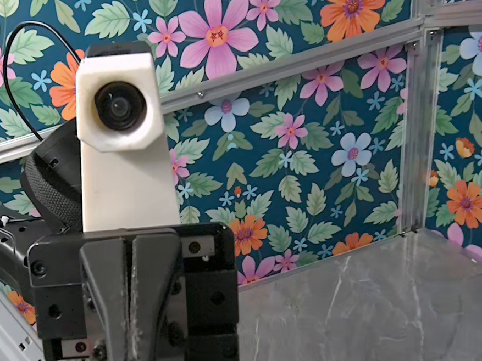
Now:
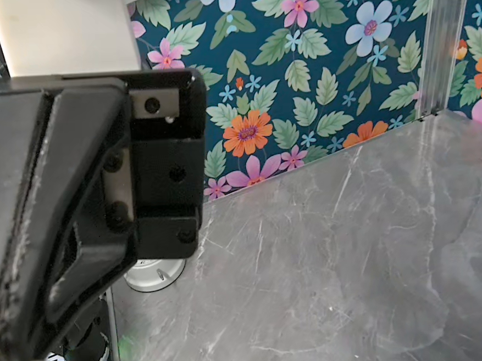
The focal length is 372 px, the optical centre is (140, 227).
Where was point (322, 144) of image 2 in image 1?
[313, 250]
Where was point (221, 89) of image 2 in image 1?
[220, 194]
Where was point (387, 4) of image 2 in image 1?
[366, 136]
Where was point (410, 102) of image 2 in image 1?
[391, 218]
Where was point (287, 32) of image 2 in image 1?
[280, 151]
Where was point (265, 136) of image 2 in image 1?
[260, 239]
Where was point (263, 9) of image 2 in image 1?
[259, 132]
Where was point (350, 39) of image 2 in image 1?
[336, 161]
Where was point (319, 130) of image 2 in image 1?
[309, 237]
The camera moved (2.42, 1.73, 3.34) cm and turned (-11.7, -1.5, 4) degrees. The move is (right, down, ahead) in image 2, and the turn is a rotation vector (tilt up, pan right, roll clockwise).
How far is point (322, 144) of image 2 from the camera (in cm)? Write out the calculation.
Same point in image 1: (313, 250)
Lens distortion: small, but non-square pixels can throw off triangulation
Depth by eye ≈ 81.2 cm
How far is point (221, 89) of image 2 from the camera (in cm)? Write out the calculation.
Same point in image 1: (220, 194)
Lens distortion: small, but non-square pixels can throw off triangulation
Depth by eye ≈ 71.6 cm
